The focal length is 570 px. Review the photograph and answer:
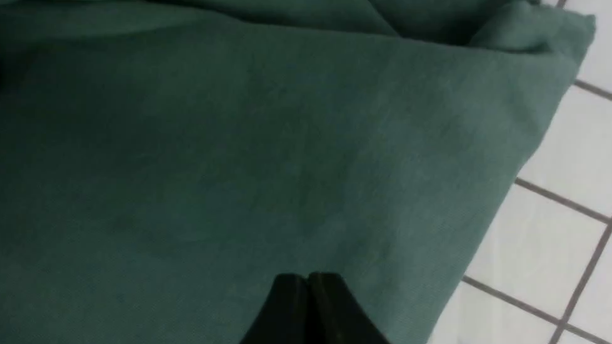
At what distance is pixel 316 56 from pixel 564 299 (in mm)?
131

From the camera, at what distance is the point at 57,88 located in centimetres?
22.0

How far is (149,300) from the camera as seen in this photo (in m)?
0.211

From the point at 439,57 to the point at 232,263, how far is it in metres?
0.106

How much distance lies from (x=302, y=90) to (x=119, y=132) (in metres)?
0.073

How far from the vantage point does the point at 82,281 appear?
0.213 m

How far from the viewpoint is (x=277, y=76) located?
8.41 inches

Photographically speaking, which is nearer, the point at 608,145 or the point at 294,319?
the point at 294,319

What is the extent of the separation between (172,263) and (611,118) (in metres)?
0.174

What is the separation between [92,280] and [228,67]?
0.096 metres

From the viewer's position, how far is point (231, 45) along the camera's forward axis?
0.705 feet

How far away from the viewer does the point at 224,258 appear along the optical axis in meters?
0.211

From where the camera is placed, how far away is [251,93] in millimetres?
214

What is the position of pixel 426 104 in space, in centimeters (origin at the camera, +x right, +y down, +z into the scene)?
(4.3, -2.4, 20.2)

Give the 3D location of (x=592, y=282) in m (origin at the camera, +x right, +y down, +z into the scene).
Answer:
(0.108, 0.042, 0.219)

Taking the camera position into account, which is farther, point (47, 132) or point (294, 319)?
point (47, 132)

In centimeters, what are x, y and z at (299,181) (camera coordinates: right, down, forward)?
(-0.2, 0.3, 21.0)

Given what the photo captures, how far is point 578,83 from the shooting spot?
220mm

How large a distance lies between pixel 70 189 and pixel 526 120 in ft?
0.565

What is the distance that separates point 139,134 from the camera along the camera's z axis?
8.53 inches

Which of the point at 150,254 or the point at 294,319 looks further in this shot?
the point at 150,254
